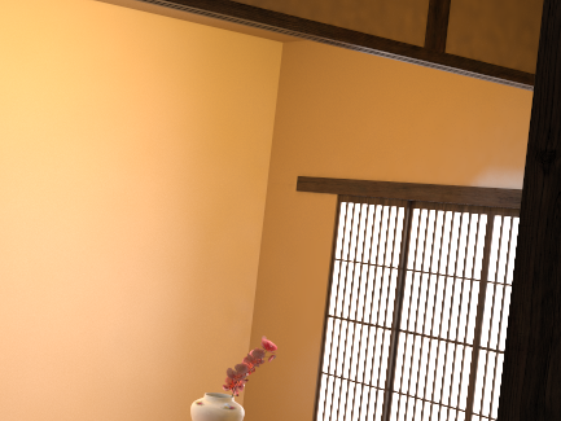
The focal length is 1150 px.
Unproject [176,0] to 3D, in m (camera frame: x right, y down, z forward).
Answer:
(-0.33, -0.66, 3.64)

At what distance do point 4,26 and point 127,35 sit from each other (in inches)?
33.9

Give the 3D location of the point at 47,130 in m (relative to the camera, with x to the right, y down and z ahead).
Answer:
(-1.48, -0.51, 7.23)

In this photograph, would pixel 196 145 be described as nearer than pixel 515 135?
No

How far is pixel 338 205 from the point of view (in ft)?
25.1

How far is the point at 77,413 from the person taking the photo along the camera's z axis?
24.5ft

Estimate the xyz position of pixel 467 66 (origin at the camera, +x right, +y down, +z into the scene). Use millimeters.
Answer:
(714, -551, 4429)

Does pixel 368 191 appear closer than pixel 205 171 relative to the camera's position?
Yes

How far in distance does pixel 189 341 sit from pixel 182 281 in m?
0.43

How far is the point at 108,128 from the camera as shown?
24.6 feet

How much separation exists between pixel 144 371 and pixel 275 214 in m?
1.45

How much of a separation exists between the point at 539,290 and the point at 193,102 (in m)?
6.70

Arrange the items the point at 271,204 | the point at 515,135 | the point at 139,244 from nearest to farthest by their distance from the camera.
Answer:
the point at 515,135
the point at 139,244
the point at 271,204

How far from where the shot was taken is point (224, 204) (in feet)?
26.5

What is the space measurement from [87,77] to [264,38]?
144 centimetres

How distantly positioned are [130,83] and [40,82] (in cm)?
64

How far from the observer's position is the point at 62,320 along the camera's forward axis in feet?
24.2

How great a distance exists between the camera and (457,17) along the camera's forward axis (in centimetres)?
439

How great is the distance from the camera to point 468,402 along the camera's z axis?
6.63m

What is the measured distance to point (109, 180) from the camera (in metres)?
7.52

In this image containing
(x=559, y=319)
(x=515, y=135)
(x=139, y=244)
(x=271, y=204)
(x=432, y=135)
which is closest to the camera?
(x=559, y=319)

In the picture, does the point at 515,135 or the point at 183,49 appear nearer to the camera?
the point at 515,135

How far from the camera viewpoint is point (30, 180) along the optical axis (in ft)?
23.6
